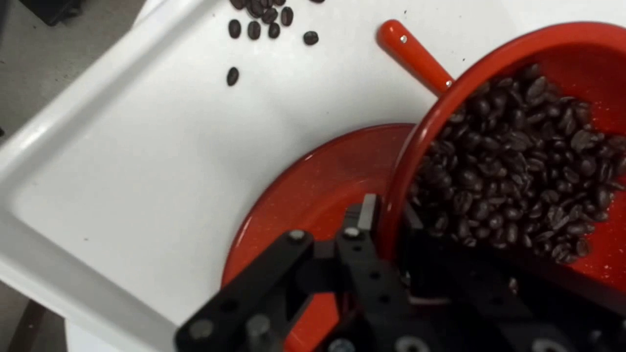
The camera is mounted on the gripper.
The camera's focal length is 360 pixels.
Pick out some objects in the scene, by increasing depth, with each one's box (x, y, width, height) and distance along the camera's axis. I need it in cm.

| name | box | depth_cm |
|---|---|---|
| coffee bean | [453, 191, 20, 24] | 17.4 |
| coffee bean | [570, 130, 21, 23] | 17.7 |
| coffee bean | [594, 186, 17, 24] | 17.8 |
| coffee bean | [563, 166, 17, 18] | 17.9 |
| coffee bean | [565, 221, 21, 15] | 18.2 |
| coffee bean | [228, 19, 13, 20] | 22.5 |
| coffee bean | [247, 21, 14, 19] | 22.7 |
| coffee bean | [261, 8, 17, 16] | 22.9 |
| coffee bean | [227, 67, 12, 19] | 23.0 |
| coffee bean | [281, 6, 12, 20] | 23.1 |
| coffee bean | [268, 22, 12, 17] | 23.1 |
| white tray | [0, 0, 626, 351] | 23.3 |
| coffee bean | [303, 31, 16, 14] | 23.9 |
| red plate | [223, 124, 190, 228] | 25.3 |

